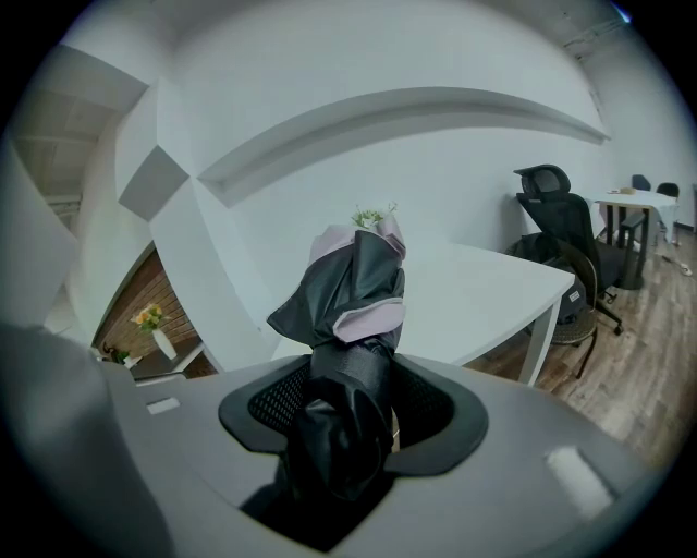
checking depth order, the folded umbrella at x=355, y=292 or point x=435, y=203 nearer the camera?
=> The folded umbrella at x=355, y=292 is closer.
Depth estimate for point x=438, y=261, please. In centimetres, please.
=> Somewhere near 60.0 cm.
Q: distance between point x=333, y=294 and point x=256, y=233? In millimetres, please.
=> Close to 792 mm.
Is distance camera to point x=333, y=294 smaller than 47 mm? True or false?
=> false
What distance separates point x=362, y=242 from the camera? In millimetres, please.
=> 113 mm.
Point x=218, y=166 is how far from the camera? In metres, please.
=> 0.512 m, roughly.
